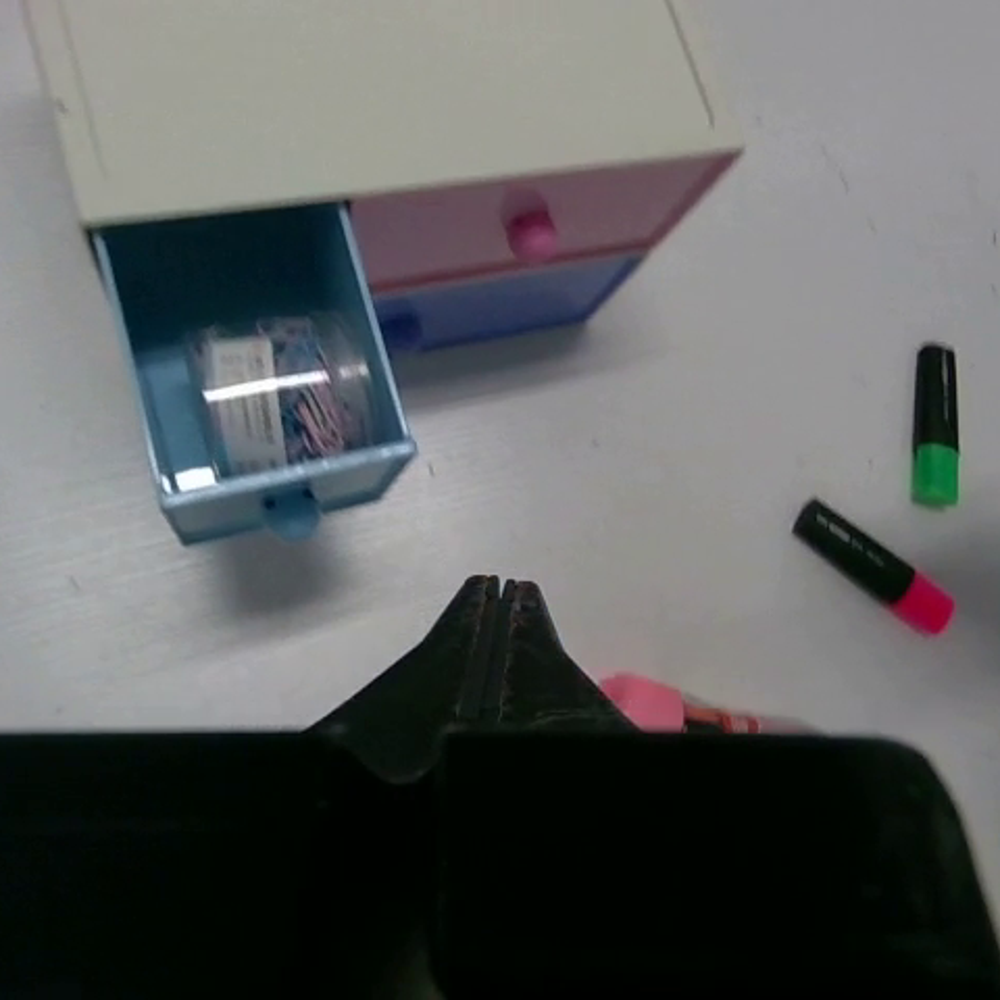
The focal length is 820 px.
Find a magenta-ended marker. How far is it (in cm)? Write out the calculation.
Location: (851, 551)
Opposite edges: (800, 513), (948, 624)
Apparent size = √((948 − 800)² + (624 − 513)²) = 185 px
True size ≈ 10.9 cm
Distance from the camera = focal length × true size ÷ apparent size = 820 × 10.9 ÷ 185 = 48.3 cm
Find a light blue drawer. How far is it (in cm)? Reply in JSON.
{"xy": [184, 276], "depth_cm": 27.5}
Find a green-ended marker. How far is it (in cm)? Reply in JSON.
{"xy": [934, 488], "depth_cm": 48.8}
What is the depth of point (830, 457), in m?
0.486
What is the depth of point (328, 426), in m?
0.266
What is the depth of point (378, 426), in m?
0.265
